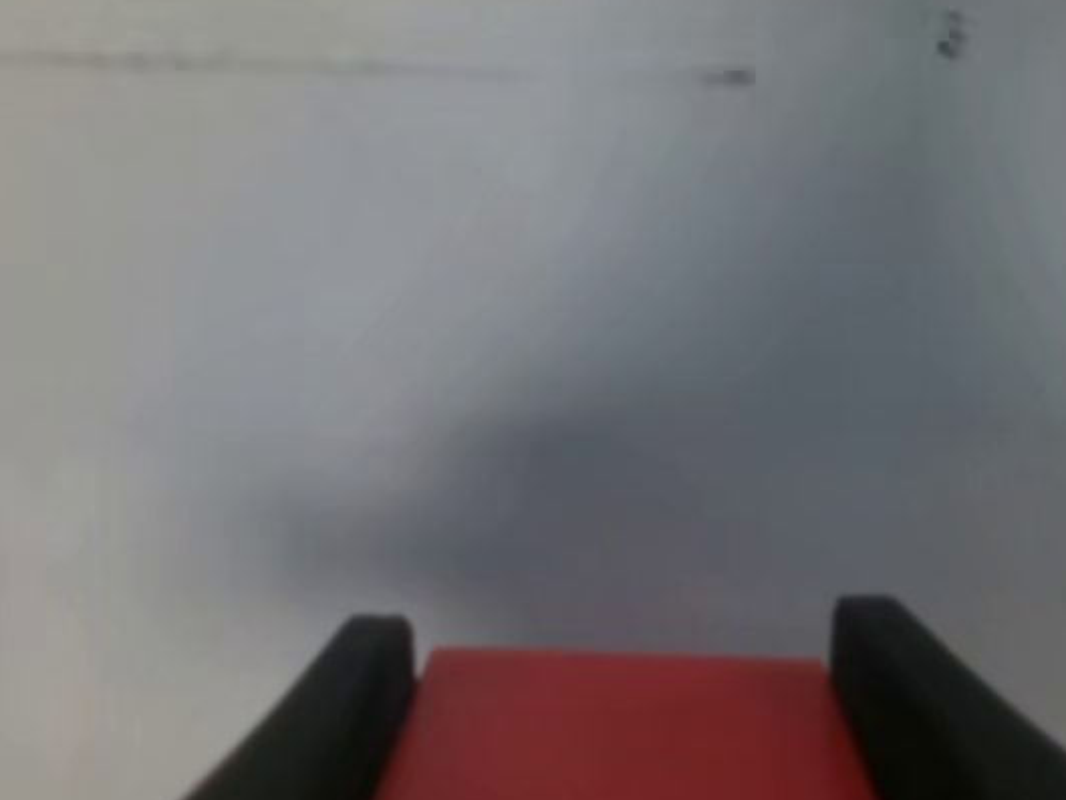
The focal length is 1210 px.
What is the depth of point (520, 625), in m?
0.164
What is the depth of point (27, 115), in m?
0.165
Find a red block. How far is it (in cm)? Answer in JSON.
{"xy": [528, 748], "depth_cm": 10.6}
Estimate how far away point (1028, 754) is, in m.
0.087
